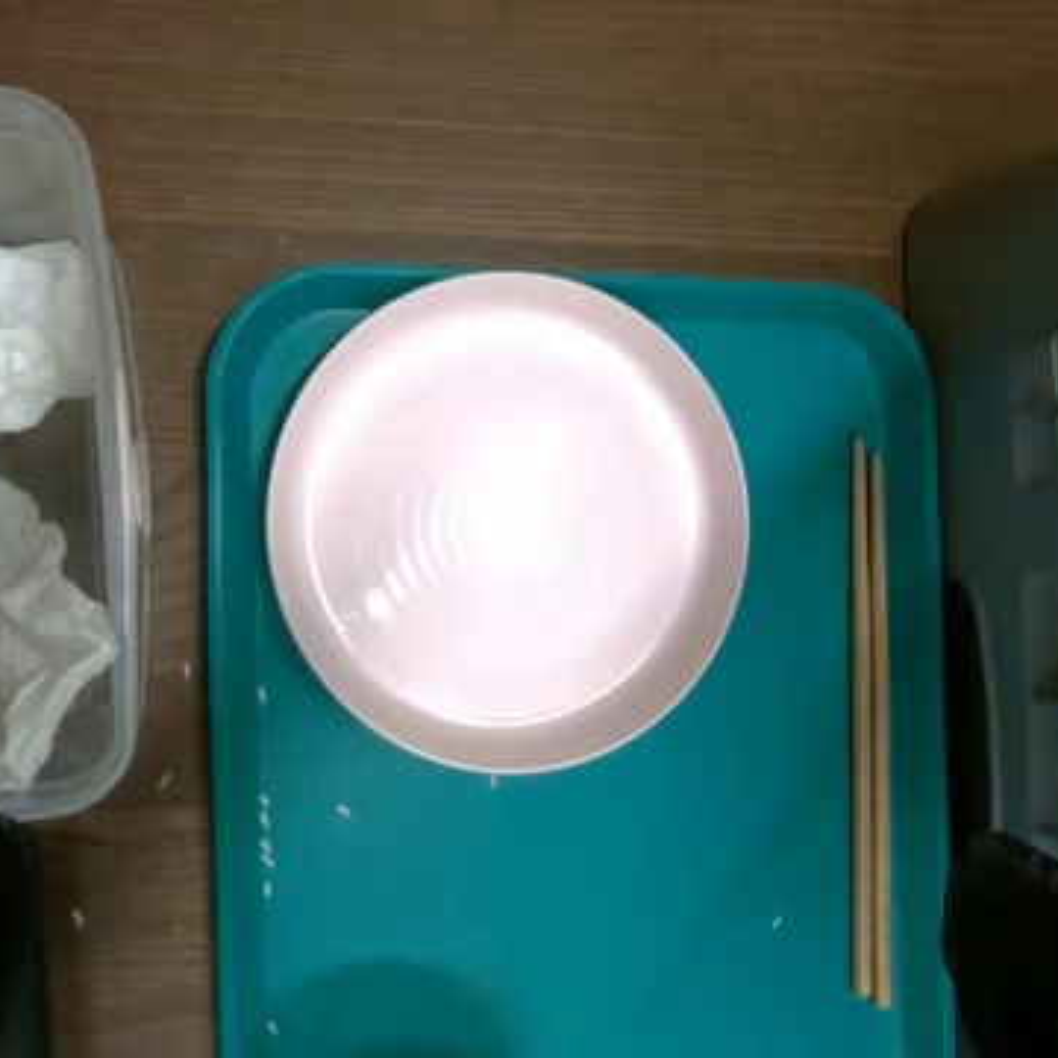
Width of the larger pale plate greater than 40 cm? True or false?
false
Camera distance of the larger pale plate?
approx. 37.6 cm
Can you estimate how far the larger pale plate seen at 506,480 is from the teal tray seen at 580,912?
approx. 17.5 cm
